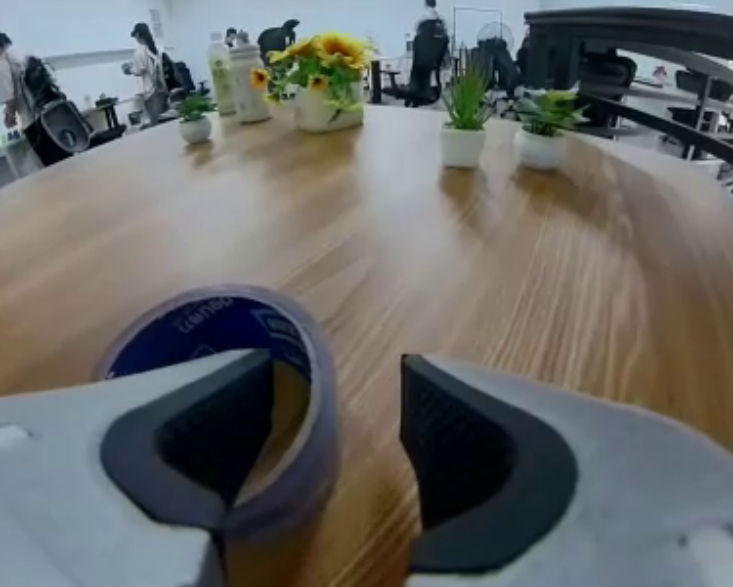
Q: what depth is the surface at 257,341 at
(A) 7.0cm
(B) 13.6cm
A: B
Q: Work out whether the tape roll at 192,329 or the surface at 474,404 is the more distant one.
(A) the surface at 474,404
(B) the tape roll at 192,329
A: B
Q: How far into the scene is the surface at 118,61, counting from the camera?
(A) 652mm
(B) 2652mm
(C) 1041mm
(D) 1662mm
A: B
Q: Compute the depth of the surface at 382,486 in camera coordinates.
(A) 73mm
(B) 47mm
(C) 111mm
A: C
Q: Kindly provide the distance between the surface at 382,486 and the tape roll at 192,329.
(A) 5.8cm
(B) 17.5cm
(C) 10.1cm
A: C
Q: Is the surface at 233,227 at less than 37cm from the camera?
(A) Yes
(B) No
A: A
